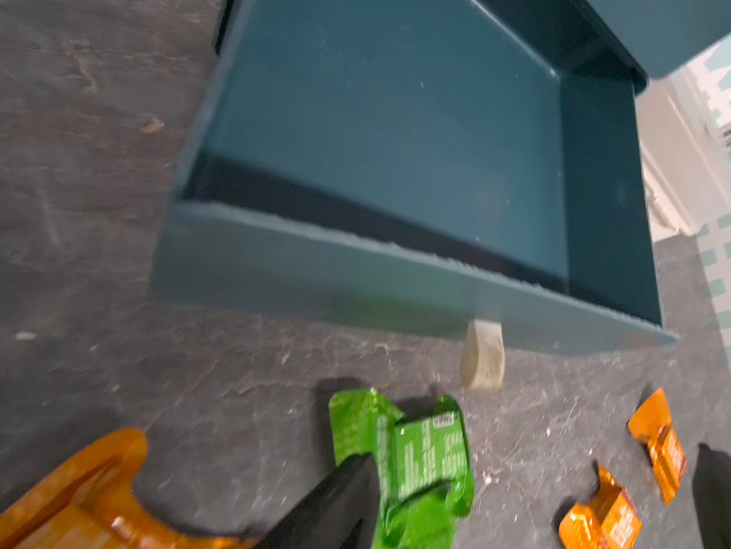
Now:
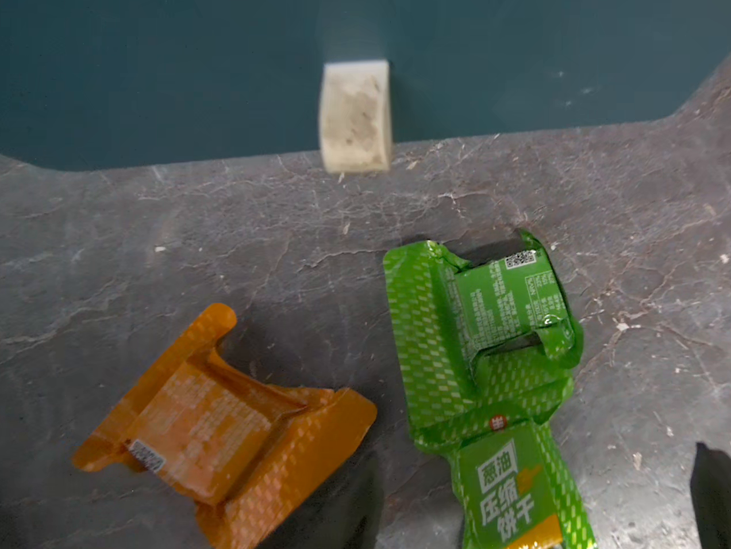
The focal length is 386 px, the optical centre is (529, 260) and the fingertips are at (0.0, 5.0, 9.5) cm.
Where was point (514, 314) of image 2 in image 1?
[433, 467]
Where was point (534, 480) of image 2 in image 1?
out of view
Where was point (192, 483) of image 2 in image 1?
out of view
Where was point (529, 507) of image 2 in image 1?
out of view
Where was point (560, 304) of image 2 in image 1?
[464, 461]
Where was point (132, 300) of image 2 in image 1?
out of view
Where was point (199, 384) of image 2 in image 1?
[87, 537]
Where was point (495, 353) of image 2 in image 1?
[411, 502]
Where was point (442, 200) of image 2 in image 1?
[378, 349]
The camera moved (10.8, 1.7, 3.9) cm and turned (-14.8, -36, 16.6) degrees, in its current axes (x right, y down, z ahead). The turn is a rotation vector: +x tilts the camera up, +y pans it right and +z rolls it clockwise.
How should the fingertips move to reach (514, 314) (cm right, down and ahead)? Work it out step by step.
Same point in image 1: (433, 467)
Lens distortion: small
Without the rotation = (433, 467) rotated by (14.8, 36, -16.6) degrees = (731, 345)
Disparity in x = 731 - 514 = 217 px
Pixels from centre = 731 - 529 = 202 px
Depth = (focal length · move right - pixels from centre · move ahead) / disparity = (386 · 10.8 - 202 · 3.9) / 217 = (4168.8 - 787.8) / 217 = 3381 / 217 = 15.6 cm
Right of the camera ≈ -0.6 cm
Down from the camera ≈ 2.0 cm
Offset = (right, down, depth) - fingertips = (-0.6, 2.0, 15.6) - (0.0, 5.0, 9.5) = (-0.6, -3.0, 6.1) cm
Would closing now pinch that exact spot? no
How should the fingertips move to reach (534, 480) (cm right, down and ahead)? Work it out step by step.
Same point in image 1: out of view, so can't triangulate
Depth by eye ≈ 14.6 cm
Right of the camera ≈ 0.2 cm
Down from the camera ≈ 7.8 cm
Offset = (right, down, depth) - fingertips = (0.2, 7.8, 14.6) - (0.0, 5.0, 9.5) = (0.2, 2.8, 5.1) cm
Would closing now pinch that exact spot? no
